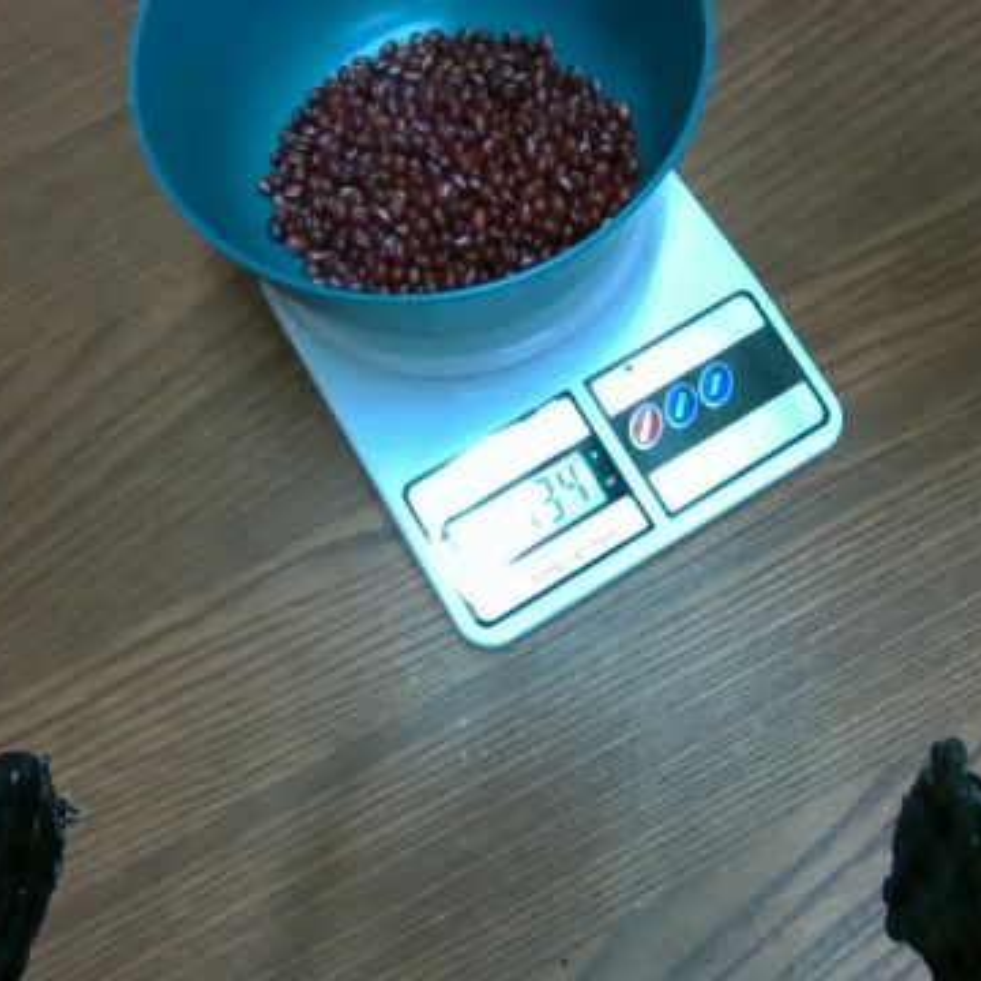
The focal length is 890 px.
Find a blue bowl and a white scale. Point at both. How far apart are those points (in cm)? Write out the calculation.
Blue bowl: at (230, 58), depth ≈ 29.2 cm
White scale: at (557, 448), depth ≈ 30.6 cm
Gap across the image ≈ 16.9 cm
Depth gap = 30.6 - 29.2 = 1.4 cm
Straight-line distance = √(gap across the image² + depth gap²) = √(16.9² + 1.4²) = 17.0 cm
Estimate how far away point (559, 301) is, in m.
0.280
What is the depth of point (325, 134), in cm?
31.3
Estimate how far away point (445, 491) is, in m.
0.304
